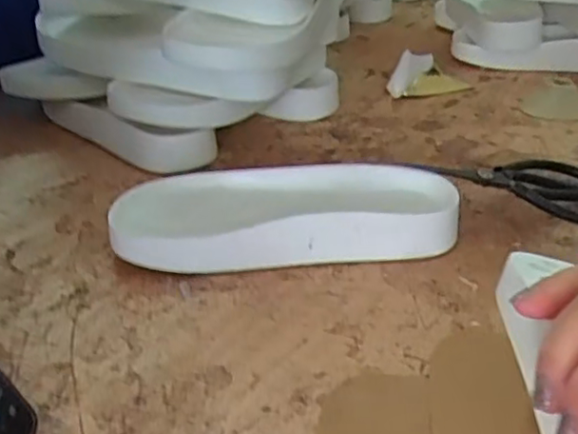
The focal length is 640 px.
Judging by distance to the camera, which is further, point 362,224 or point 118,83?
point 118,83

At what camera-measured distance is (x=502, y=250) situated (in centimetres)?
43.8

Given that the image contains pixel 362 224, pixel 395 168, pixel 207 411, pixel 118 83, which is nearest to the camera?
pixel 207 411

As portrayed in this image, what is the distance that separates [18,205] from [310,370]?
27.7cm

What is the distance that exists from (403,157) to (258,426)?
1.052ft

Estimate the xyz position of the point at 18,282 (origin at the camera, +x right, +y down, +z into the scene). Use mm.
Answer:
(-172, 41, 406)

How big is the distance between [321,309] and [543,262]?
0.13 m

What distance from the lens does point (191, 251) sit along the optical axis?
404mm

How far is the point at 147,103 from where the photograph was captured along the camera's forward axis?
0.52 metres

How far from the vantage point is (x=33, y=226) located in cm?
46.2

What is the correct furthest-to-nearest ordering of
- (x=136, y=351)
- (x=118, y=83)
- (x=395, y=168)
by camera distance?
(x=118, y=83), (x=395, y=168), (x=136, y=351)

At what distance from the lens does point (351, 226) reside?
0.41 metres

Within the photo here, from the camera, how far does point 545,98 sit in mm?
628

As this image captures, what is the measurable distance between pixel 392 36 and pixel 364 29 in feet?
0.14

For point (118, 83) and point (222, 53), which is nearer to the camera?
point (222, 53)

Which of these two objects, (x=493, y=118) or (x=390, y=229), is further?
(x=493, y=118)

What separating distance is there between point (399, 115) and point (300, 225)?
10.88 inches

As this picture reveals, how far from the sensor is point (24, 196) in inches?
19.55

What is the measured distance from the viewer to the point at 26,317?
37.4cm

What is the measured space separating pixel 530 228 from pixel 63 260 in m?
0.32

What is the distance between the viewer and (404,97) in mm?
668

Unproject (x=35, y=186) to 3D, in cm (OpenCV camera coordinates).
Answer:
(-20.2, -2.5, 51.0)

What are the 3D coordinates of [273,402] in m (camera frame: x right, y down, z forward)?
(-0.008, 0.092, 0.321)
